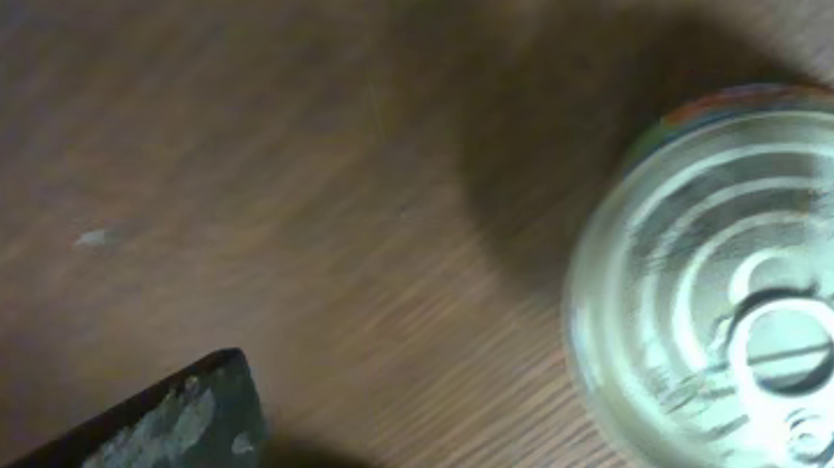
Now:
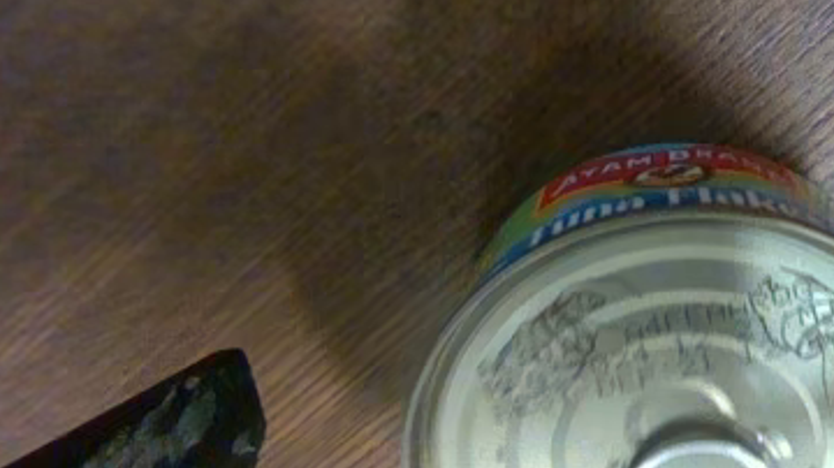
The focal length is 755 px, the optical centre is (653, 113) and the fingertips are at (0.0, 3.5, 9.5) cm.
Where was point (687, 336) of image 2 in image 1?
[785, 215]
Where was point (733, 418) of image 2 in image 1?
[817, 283]
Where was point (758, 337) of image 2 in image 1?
out of view
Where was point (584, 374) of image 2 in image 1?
[706, 241]
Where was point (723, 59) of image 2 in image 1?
[811, 18]
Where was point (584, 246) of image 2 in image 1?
[709, 139]
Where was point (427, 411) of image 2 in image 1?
[589, 264]
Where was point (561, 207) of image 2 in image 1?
[686, 120]
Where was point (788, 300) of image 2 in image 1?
out of view
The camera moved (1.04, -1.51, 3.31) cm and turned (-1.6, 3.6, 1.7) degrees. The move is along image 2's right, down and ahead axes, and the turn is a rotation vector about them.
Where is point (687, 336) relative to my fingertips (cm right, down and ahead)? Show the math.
Same point in image 1: (785, 215)
Lens distortion: small
Without the rotation = (785, 215) rotated by (1.6, -3.6, -1.7) degrees = (739, 190)
Parallax in y = 190 − 336 = -146 px
Pixels from centre = 190 − 113 = 77 px
Depth = (focal length × move down − pixels from centre × move ahead) / parallax = (755 × (-1.51) − 77 × 3.31) / (-146) = (-1140.05 − 254.87) / (-146) = -1394.92 / (-146) = 9.6 cm
Right of the camera = (x − centre x) × depth / focal length = (687 − 653) × 9.6 / 755 = 0.4 cm
Down from the camera = (y − centre y) × depth / focal length = (336 − 113) × 9.6 / 755 = 2.8 cm
From the fingertips = (right, down, depth) − fingertips = (0.4, 2.8, 9.6) − (0.0, 3.5, 9.5) = (0.4, -0.7, 0.1) cm
Is that point where the fingertips would close? yes
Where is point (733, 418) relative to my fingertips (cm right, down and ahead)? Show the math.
Same point in image 1: (817, 283)
Lens distortion: small
Without the rotation = (817, 283) rotated by (1.6, -3.6, -1.7) degrees = (772, 255)
Parallax in y = 255 − 418 = -163 px
Pixels from centre = 255 − 113 = 142 px
Depth = (focal length × move down − pixels from centre × move ahead) / parallax = (755 × (-1.51) − 142 × 3.31) / (-163) = (-1140.05 − 470.02) / (-163) = -1610.07 / (-163) = 9.9 cm
Right of the camera = (x − centre x) × depth / focal length = (733 − 653) × 9.9 / 755 = 1.0 cm
Down from the camera = (y − centre y) × depth / focal length = (418 − 113) × 9.9 / 755 = 4.0 cm
From the fingertips = (right, down, depth) − fingertips = (1.0, 4.0, 9.9) − (0.0, 3.5, 9.5) = (1.0, 0.5, 0.4) cm
Is that point where the fingertips would close? yes
